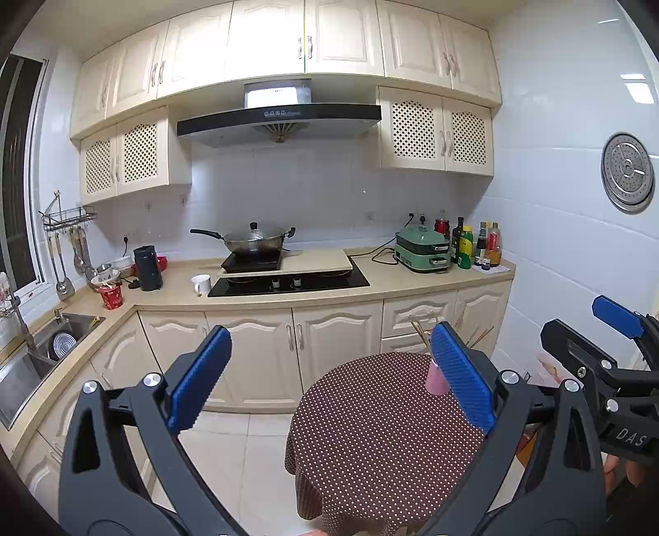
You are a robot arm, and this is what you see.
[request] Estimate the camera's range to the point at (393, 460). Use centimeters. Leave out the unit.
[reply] 39.9
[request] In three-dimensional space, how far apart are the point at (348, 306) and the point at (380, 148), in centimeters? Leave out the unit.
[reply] 75.9
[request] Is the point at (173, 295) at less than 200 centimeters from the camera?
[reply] Yes
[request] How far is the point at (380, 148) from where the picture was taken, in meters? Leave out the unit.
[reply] 1.144
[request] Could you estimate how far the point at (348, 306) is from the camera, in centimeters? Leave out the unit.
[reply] 106.9
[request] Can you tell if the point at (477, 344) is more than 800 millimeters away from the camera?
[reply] Yes
